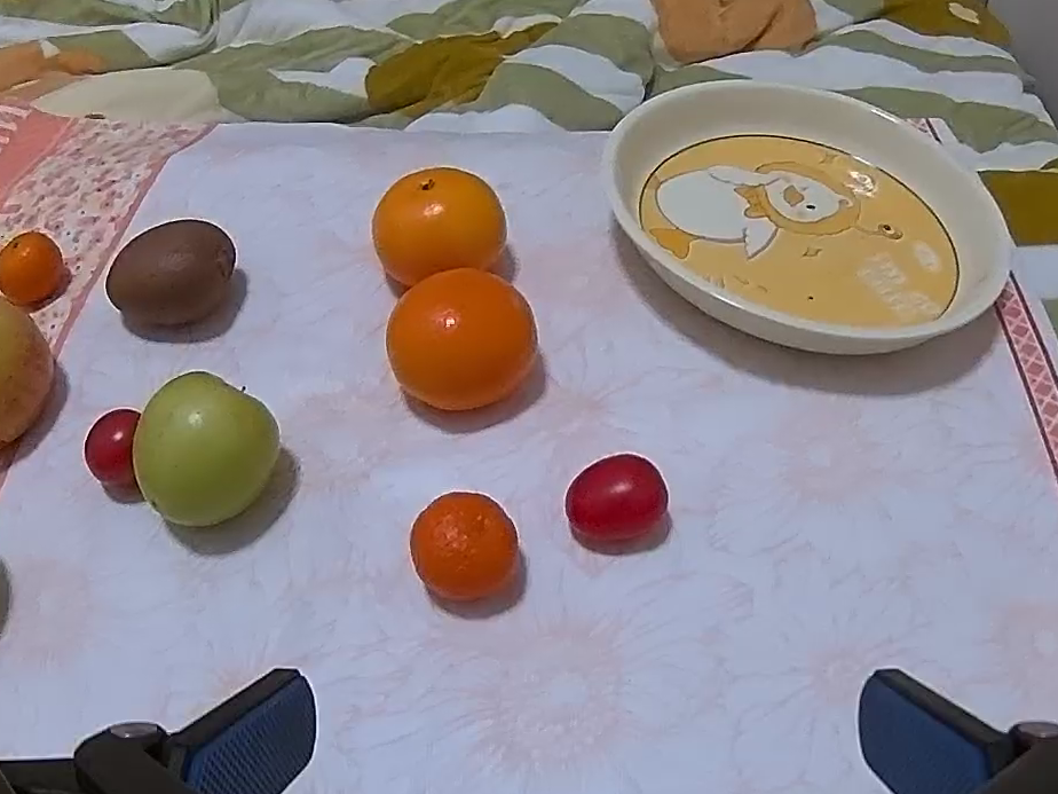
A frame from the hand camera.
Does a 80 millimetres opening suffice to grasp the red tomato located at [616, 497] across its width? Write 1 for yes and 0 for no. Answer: 1
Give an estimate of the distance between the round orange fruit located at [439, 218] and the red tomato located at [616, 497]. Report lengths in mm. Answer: My estimate is 145 millimetres.
